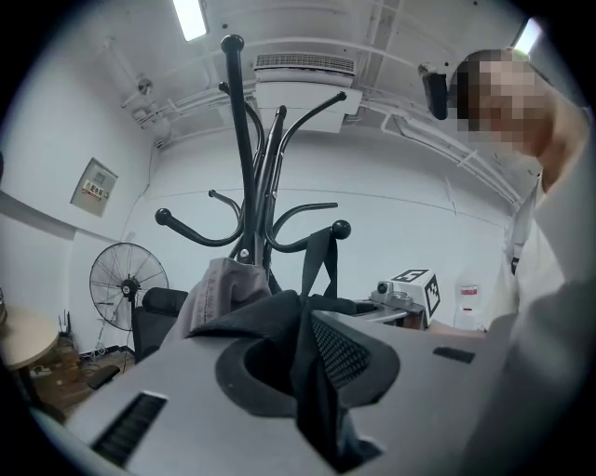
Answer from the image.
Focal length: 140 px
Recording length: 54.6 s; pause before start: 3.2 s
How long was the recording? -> The recording was 54.6 s long.
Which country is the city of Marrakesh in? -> Morocco
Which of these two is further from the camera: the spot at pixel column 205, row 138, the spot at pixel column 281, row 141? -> The spot at pixel column 205, row 138
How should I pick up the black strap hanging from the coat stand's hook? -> Grip the strap near the hook and lift it up and off the rounded end before pulling it away.
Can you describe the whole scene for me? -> This is a wide fisheye view of a white-walled room with ceiling lights and an air conditioning unit. A black coat stand with fabric items on it rises in the middle, with a standing fan and a dark chair to the left. A person with a blurred face is at the right, near a desk holding some equipment.
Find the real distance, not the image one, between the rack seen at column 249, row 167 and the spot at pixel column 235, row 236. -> About 3.7 in
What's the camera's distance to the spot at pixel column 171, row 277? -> About 43.6 in
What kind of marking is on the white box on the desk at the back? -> Black-and-white square marker patterns
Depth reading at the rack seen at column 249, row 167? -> About 6.0 in
